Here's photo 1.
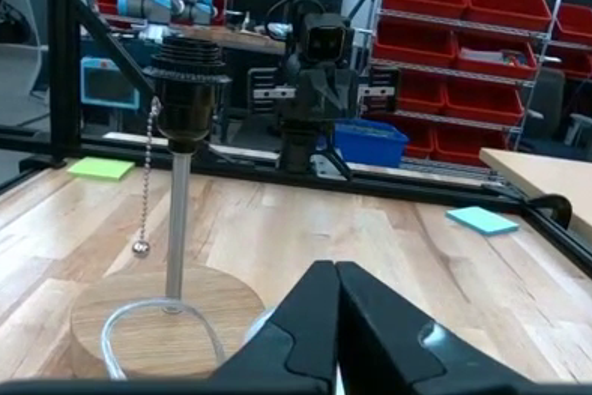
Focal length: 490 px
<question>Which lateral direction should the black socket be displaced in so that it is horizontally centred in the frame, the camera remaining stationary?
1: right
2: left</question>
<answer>1</answer>
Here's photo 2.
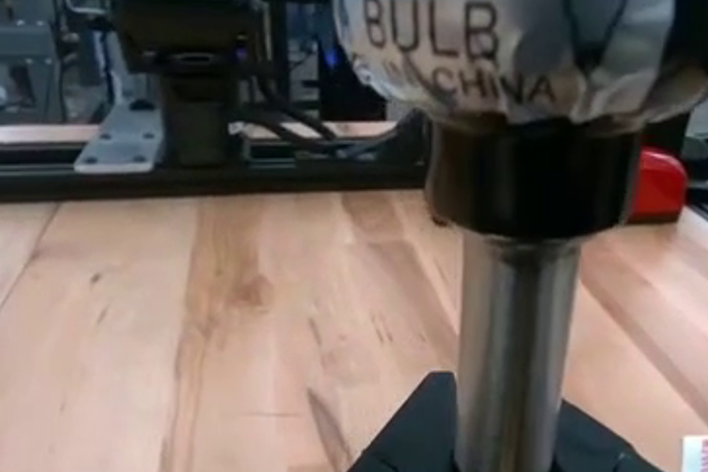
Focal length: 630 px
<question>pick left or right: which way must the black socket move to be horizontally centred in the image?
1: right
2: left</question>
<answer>2</answer>
